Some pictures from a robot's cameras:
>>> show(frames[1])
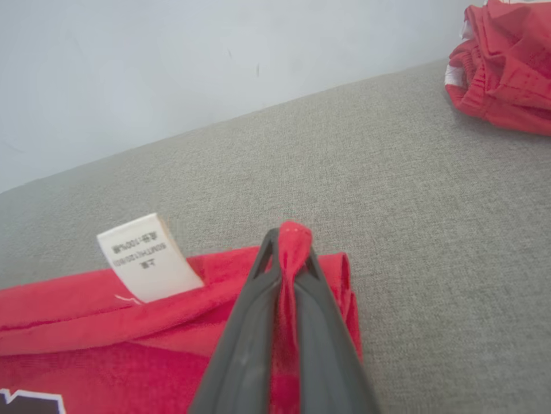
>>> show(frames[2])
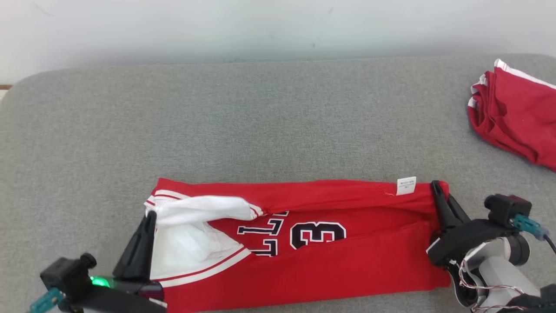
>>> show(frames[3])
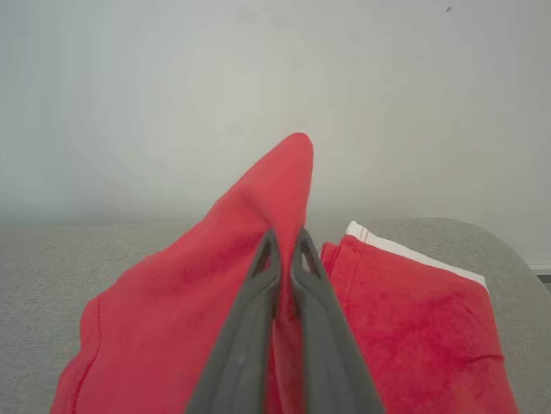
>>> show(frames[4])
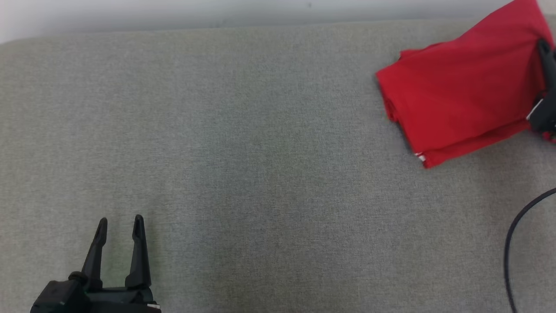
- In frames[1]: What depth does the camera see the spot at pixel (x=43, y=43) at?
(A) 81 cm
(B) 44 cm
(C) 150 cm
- B
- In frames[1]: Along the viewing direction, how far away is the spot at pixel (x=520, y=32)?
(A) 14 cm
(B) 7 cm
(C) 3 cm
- A
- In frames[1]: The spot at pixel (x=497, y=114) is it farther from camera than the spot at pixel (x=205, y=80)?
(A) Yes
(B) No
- B
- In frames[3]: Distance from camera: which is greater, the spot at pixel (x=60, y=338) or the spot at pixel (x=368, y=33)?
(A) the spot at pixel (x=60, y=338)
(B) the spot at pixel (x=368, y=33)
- B
